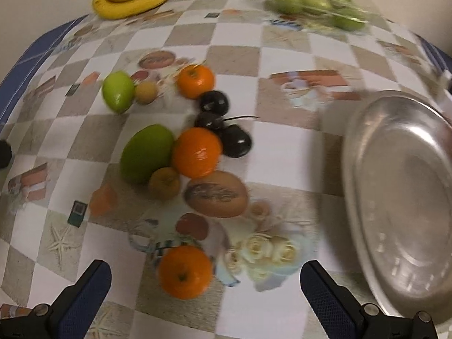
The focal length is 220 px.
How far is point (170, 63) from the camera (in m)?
0.24
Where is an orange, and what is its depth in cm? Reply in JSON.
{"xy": [198, 147], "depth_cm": 15.9}
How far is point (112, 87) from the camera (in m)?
0.20
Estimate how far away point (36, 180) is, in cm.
22.1
